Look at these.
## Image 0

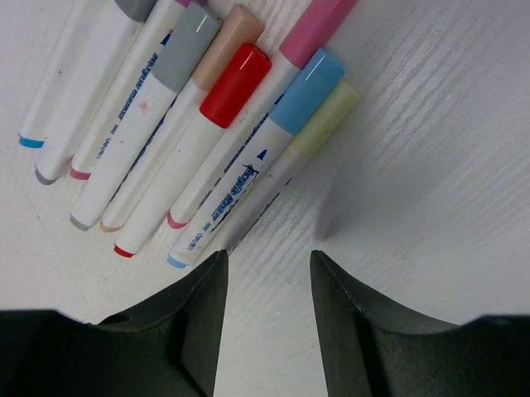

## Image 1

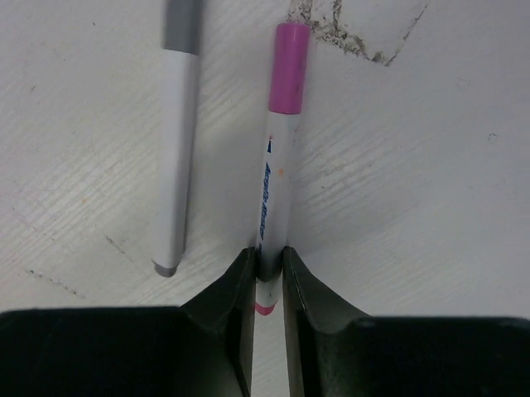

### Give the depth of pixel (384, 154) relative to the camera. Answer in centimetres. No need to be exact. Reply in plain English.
The image puts pixel (384, 154) at a depth of 14 cm.

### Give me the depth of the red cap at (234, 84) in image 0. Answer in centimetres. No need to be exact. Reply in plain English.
From the look of it, the red cap at (234, 84) in image 0 is 12 cm from the camera.

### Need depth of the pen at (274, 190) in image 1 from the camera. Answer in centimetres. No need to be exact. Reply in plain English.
The image puts the pen at (274, 190) in image 1 at a depth of 13 cm.

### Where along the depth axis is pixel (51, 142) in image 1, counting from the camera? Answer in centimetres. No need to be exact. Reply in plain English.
The image puts pixel (51, 142) in image 1 at a depth of 13 cm.

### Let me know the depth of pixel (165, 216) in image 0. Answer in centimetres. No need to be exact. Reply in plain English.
Pixel (165, 216) in image 0 sits 17 cm from the camera.

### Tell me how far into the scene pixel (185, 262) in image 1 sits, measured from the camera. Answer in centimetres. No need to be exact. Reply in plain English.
Seen from the camera, pixel (185, 262) in image 1 lies at a depth of 15 cm.

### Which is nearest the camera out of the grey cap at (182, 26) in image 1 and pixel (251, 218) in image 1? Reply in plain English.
Of the grey cap at (182, 26) in image 1 and pixel (251, 218) in image 1, the camera is closer to the grey cap at (182, 26) in image 1.

